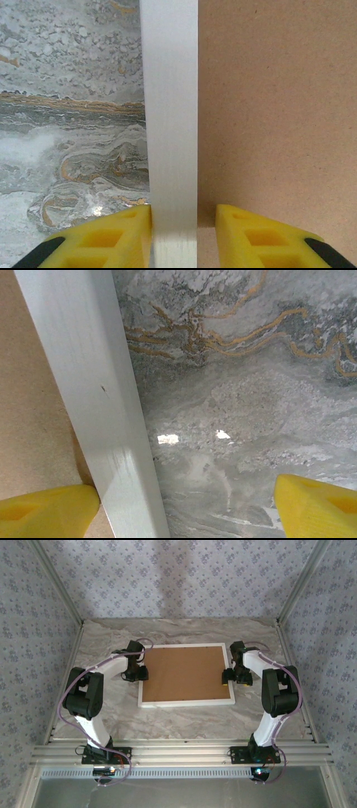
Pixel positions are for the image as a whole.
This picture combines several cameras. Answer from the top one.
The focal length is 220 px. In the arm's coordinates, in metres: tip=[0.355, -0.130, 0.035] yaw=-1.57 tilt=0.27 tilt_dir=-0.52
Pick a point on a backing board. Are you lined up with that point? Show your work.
Backing board: at (279, 111)
Spot straight below the gripper: (184, 216)
Gap right in the picture ≈ 0.044 m
Gap up in the picture ≈ 0.043 m
Picture right, in the arm's axes = (cos(yaw), sin(yaw)) = (cos(-1.57), sin(-1.57)) = (0.001, -1.000)
Picture up, in the arm's axes = (-sin(yaw), cos(yaw)) = (1.000, 0.001)
Move = gap right × picture right + gap up × picture up = 0.044 × (0.001, -1.000) + 0.043 × (1.000, 0.001) = (0.043, -0.044) m
Target = tip + move = (0.355, -0.130) + (0.043, -0.044) = (0.398, -0.174) m
Distance to move = √(0.043² + (-0.044)²) = 0.062 m
Lined up (within 0.02 m)? 0.062 ≥ 0.02, so no
